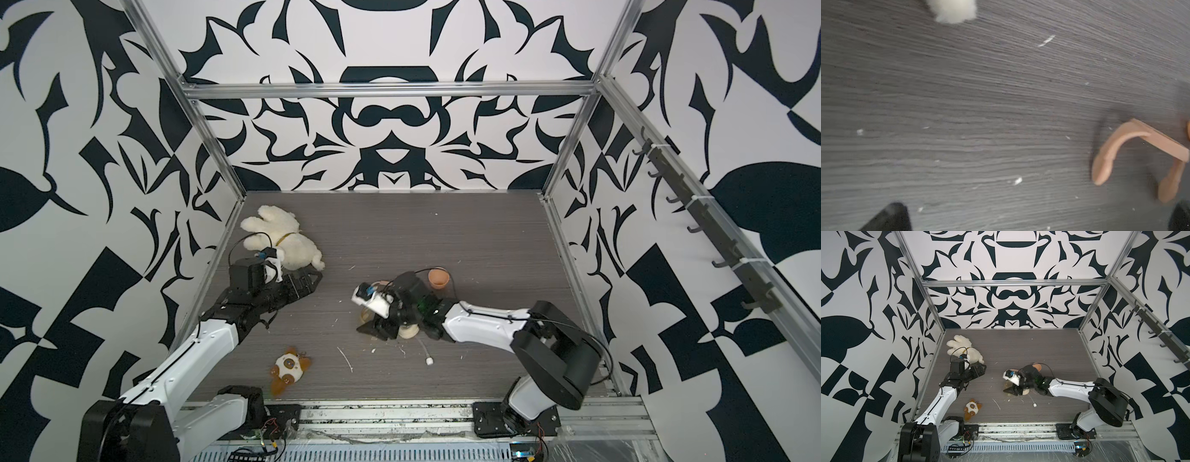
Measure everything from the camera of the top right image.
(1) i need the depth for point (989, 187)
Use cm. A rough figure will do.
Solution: About 22 cm
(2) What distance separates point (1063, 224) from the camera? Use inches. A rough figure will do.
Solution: About 10 in
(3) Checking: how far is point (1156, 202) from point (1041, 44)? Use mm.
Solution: About 221 mm
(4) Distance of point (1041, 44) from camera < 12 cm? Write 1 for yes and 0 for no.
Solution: 0
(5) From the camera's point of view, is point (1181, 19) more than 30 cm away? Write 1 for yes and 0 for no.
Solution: 1
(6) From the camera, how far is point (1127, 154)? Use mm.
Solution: About 299 mm
